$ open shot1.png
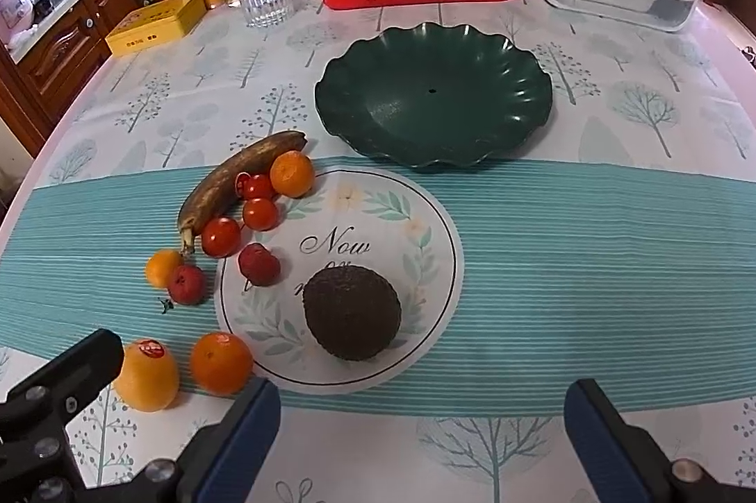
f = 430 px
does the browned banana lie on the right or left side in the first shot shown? left
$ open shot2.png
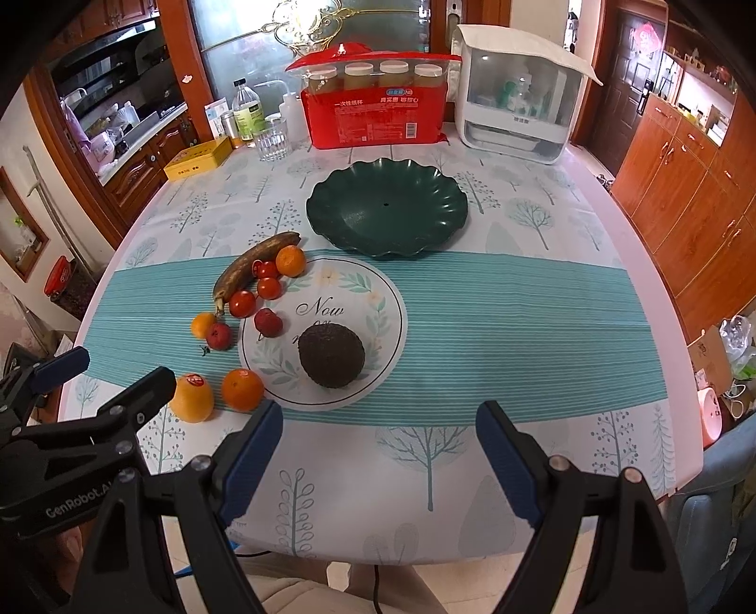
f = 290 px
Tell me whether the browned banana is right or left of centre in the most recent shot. left
